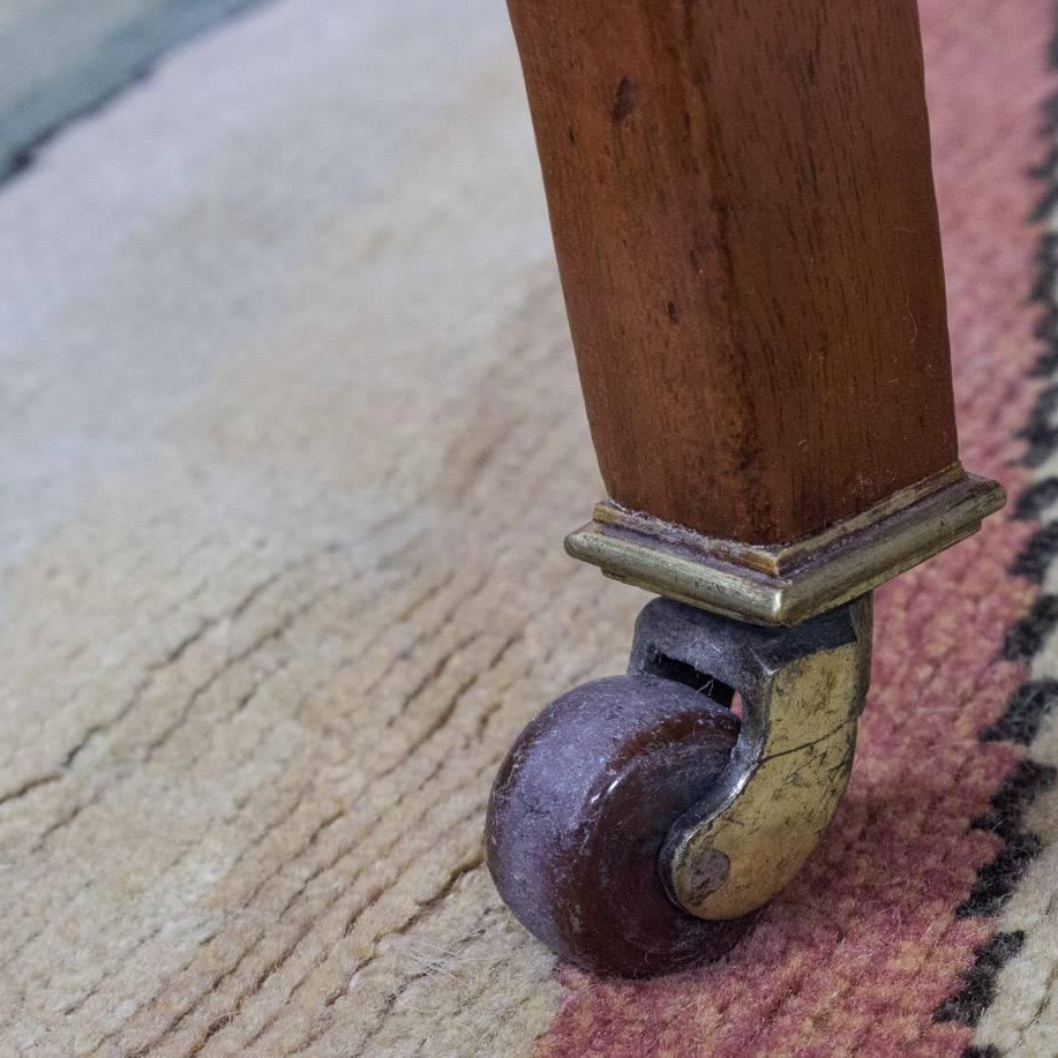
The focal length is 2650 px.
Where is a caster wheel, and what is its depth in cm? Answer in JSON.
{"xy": [608, 825], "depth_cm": 27.3}
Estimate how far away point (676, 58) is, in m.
0.253
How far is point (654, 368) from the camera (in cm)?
27.1
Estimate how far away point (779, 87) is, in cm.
26.0
